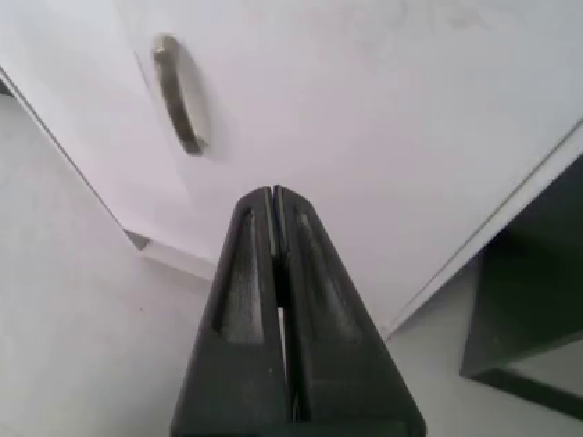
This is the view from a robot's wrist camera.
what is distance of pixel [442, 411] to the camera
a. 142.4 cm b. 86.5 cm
b
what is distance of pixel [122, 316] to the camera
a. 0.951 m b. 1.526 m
a
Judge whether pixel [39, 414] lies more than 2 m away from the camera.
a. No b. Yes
a
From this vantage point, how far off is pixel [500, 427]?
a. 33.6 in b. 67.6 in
a
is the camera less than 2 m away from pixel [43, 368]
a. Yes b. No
a
